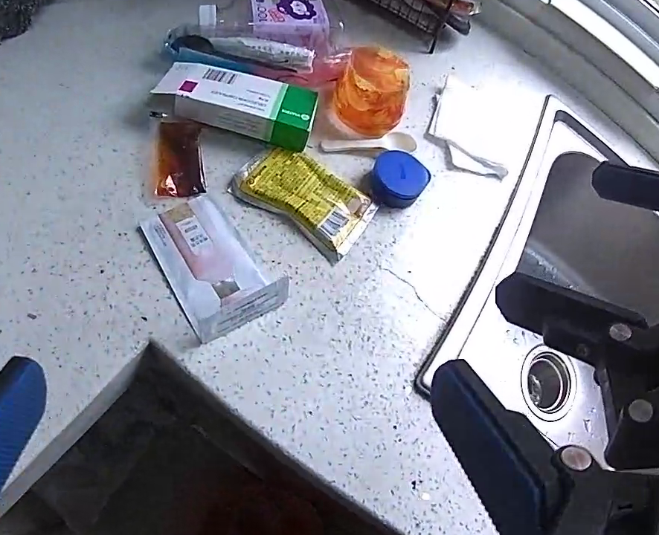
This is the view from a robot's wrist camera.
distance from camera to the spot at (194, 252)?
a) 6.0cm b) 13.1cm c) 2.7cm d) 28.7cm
d
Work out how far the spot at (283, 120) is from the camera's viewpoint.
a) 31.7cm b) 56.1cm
a
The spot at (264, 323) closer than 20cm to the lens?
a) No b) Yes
a
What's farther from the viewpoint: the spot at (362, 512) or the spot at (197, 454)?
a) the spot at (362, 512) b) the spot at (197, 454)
b
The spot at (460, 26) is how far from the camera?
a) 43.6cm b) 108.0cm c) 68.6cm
a
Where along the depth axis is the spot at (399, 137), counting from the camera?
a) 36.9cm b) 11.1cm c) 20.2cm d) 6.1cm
a
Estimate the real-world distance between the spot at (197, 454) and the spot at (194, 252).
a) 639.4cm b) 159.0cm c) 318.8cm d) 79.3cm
d
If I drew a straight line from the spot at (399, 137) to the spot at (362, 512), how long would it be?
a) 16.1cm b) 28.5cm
b
